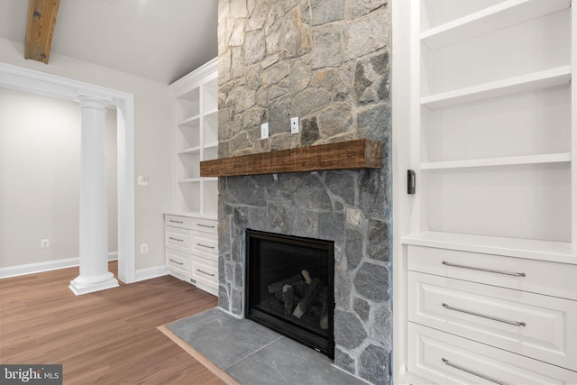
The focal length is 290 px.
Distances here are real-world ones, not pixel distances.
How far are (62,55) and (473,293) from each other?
412 centimetres

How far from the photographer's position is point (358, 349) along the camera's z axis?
169 centimetres

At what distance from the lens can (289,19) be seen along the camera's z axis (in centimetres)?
206

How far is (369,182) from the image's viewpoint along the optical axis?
64.4 inches

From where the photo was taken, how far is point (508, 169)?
154 cm

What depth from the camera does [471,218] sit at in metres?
1.66

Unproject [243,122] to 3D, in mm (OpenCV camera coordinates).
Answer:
(-374, -589, 2424)

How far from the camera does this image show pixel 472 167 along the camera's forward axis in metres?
1.64

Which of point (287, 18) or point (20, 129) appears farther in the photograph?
point (20, 129)

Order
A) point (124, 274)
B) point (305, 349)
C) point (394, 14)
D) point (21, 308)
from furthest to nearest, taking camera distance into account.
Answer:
point (124, 274) > point (21, 308) > point (305, 349) > point (394, 14)

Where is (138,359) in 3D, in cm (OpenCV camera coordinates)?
(-100, 112, 194)

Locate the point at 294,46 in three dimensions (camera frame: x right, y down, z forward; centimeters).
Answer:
(4, -102, 203)

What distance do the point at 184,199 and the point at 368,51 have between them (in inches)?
121

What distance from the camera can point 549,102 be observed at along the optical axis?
143 cm

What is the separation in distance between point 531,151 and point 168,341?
8.53 feet

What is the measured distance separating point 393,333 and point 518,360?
1.77 feet

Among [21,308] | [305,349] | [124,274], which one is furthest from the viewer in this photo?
[124,274]

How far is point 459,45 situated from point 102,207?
12.2ft

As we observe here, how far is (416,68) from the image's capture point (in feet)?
5.50

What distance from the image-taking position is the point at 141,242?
3561 mm

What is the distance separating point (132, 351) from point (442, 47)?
2.85 meters

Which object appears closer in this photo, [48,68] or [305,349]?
[305,349]

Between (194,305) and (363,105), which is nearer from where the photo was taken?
(363,105)
